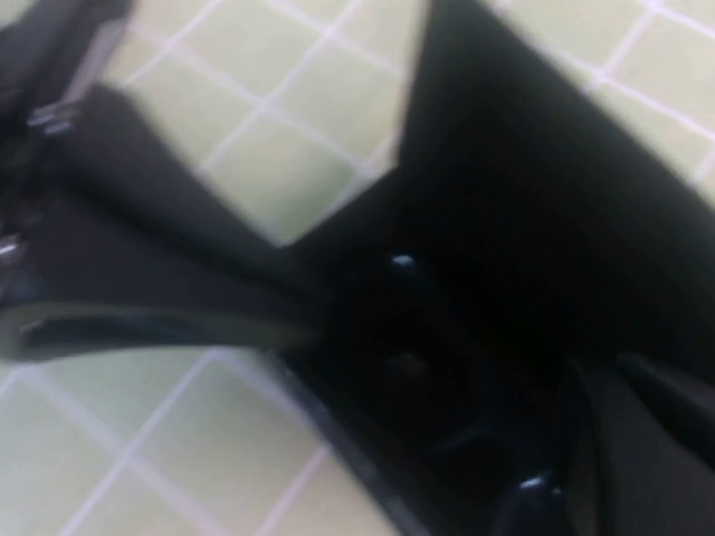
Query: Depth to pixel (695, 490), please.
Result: 7.3 centimeters
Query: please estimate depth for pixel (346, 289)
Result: 19.8 centimeters
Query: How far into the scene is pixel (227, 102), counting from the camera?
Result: 24.7 centimeters
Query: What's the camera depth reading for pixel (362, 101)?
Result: 24.5 centimeters
